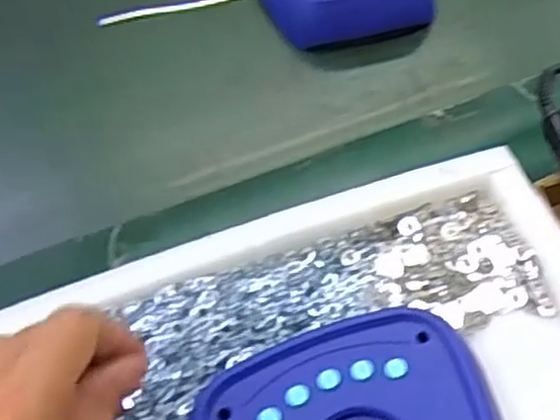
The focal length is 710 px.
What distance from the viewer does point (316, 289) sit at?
45.0cm

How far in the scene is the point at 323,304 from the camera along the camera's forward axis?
0.443m

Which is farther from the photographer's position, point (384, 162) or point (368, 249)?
point (384, 162)

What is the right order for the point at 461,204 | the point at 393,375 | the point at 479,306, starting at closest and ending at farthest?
the point at 393,375 → the point at 479,306 → the point at 461,204

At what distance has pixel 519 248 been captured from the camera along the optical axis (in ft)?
1.462

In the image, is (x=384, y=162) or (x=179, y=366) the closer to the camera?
(x=179, y=366)

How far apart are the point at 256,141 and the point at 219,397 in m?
0.248

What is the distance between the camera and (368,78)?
60.7cm

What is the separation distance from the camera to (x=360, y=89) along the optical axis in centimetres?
59.9

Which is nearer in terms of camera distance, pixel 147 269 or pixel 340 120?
pixel 147 269

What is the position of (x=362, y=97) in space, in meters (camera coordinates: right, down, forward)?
(0.070, -0.093, 0.593)

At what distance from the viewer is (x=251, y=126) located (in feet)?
1.956

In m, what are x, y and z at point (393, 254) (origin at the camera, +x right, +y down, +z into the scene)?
(0.074, 0.029, 0.458)

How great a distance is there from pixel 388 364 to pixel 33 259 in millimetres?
286

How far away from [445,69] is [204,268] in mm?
274

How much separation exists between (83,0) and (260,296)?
1.705 ft

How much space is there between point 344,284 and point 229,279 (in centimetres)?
7.1

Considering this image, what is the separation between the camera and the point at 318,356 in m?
0.393

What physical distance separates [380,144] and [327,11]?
140mm

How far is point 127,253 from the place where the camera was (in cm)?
52.7

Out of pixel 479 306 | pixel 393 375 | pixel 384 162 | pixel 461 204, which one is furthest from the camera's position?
pixel 384 162

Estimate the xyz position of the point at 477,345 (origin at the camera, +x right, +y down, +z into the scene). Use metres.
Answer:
(0.121, 0.084, 0.424)

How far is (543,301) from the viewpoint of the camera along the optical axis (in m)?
0.423
